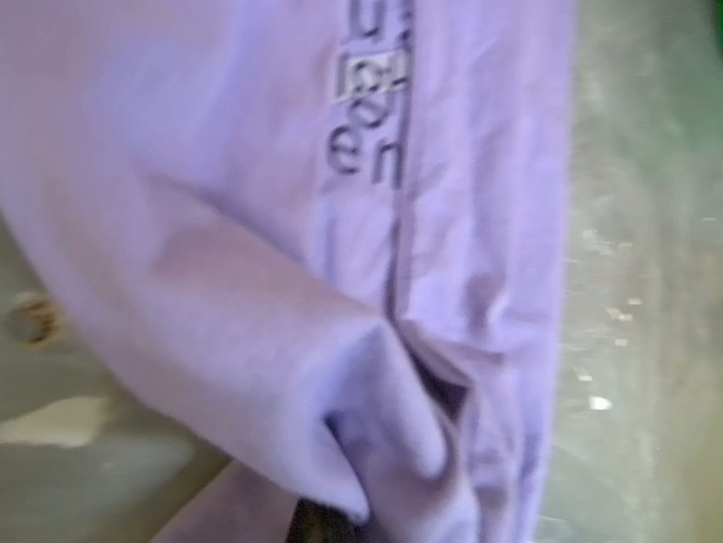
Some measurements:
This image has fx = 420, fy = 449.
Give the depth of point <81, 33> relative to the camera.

8.1 cm

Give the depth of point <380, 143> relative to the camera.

12.5 cm

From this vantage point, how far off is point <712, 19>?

34.1 cm

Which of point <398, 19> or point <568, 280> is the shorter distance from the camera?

Point <398, 19>

